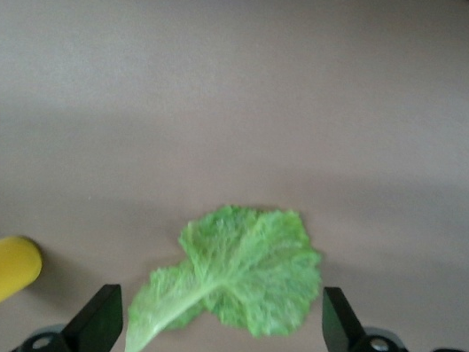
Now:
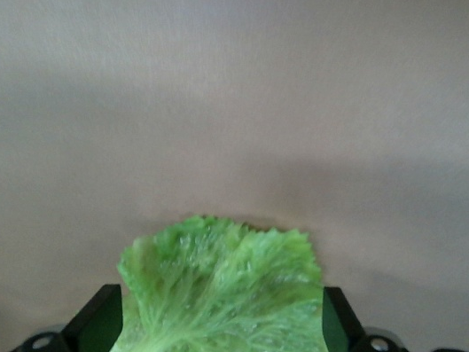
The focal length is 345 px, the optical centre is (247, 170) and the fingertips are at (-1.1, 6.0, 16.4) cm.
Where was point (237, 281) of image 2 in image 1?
[255, 246]
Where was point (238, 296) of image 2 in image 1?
[257, 256]
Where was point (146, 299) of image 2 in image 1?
[198, 260]
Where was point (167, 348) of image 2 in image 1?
[210, 292]
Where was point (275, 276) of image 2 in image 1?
[279, 242]
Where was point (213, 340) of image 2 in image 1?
[241, 285]
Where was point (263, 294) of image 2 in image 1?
[272, 255]
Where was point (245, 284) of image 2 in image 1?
[260, 248]
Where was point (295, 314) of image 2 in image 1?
[293, 267]
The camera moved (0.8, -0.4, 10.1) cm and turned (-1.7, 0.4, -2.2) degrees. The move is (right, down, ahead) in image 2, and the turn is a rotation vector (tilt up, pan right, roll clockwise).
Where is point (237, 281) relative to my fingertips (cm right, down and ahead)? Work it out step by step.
Match in image 1: (255, 246)
Lens distortion: small
Corrected for the turn = (255, 246) rotated by (1.7, -0.4, 2.2) degrees = (250, 236)
Disparity in y = 236 − 281 = -45 px
Pixels from centre = 236 − 170 = 66 px
Depth = (focal length × move down − pixels from centre × move ahead) ÷ disparity = (345 × (-0.4) − 66 × 10.1) ÷ (-45) = (-138 − 666.6) ÷ (-45) = -804.6 ÷ (-45) = 17.9 cm
Right of the camera = (x − centre x) × depth ÷ focal length = (237 − 247) × 17.9 ÷ 345 = -0.5 cm
Down from the camera = (y − centre y) × depth ÷ focal length = (281 − 170) × 17.9 ÷ 345 = 5.8 cm
From the fingertips = (right, down, depth) − fingertips = (-0.5, 5.8, 17.9) − (-1.1, 6.0, 16.4) = (0.6, -0.2, 1.5) cm
Is that point where the fingertips would close? no
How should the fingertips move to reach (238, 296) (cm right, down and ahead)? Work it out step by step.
Match in image 1: (257, 256)
Lens distortion: small
Corrected for the turn = (257, 256) rotated by (1.7, -0.4, 2.2) degrees = (251, 245)
Disparity in y = 245 − 296 = -51 px
Pixels from centre = 245 − 170 = 75 px
Depth = (focal length × move down − pixels from centre × move ahead) ÷ disparity = (345 × (-0.4) − 75 × 10.1) ÷ (-51) = (-138 − 757.5) ÷ (-51) = -895.5 ÷ (-51) = 17.6 cm
Right of the camera = (x − centre x) × depth ÷ focal length = (238 − 247) × 17.6 ÷ 345 = -0.5 cm
Down from the camera = (y − centre y) × depth ÷ focal length = (296 − 170) × 17.6 ÷ 345 = 6.4 cm
From the fingertips = (right, down, depth) − fingertips = (-0.5, 6.4, 17.6) − (-1.1, 6.0, 16.4) = (0.6, 0.4, 1.2) cm
Is that point where the fingertips would close? maybe
